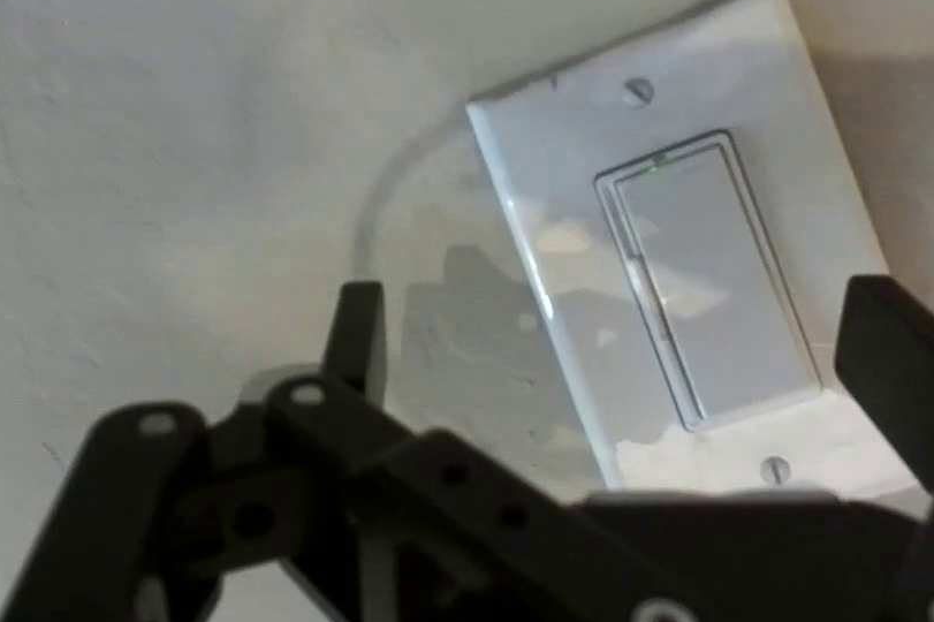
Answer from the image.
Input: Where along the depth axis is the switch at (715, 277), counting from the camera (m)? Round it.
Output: 0.20 m
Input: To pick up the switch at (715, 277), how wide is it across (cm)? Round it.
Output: 3 cm
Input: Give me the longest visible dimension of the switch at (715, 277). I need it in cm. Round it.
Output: 6 cm
